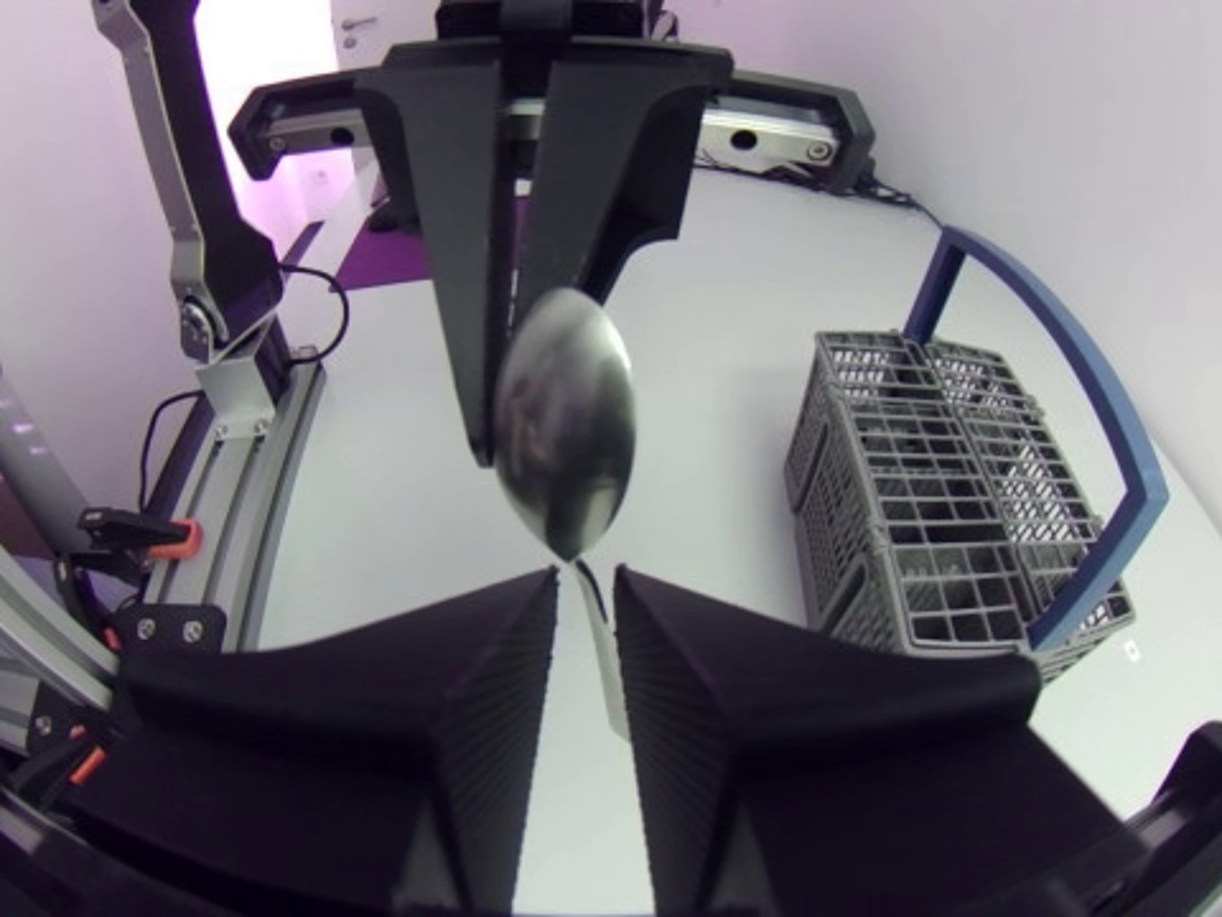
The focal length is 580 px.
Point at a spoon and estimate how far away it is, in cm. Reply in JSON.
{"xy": [561, 408], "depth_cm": 7.6}
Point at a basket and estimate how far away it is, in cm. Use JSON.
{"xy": [953, 536], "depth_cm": 23.1}
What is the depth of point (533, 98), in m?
0.12
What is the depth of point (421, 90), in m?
0.10
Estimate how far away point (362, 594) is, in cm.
34.3
